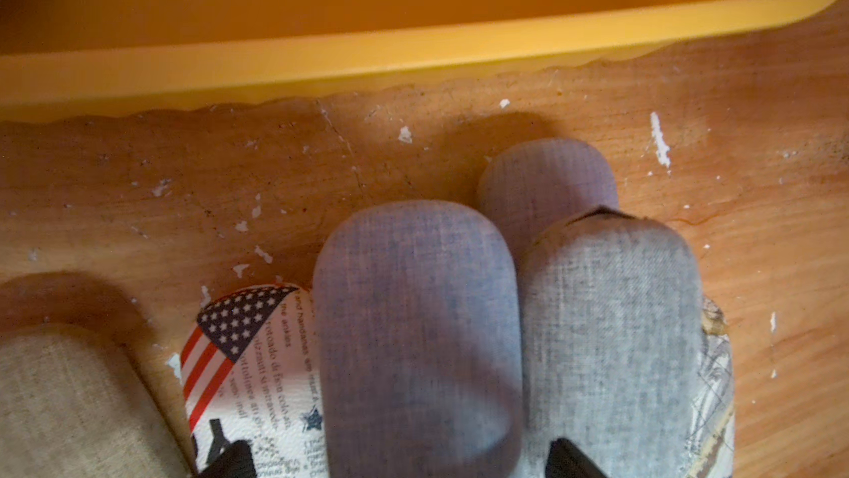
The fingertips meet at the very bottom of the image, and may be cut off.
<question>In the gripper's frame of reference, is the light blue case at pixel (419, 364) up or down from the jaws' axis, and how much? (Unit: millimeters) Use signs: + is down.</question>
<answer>-24</answer>
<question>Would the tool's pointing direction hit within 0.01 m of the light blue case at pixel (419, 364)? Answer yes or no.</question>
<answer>no</answer>
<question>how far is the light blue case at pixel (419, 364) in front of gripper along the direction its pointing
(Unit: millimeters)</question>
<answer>9</answer>
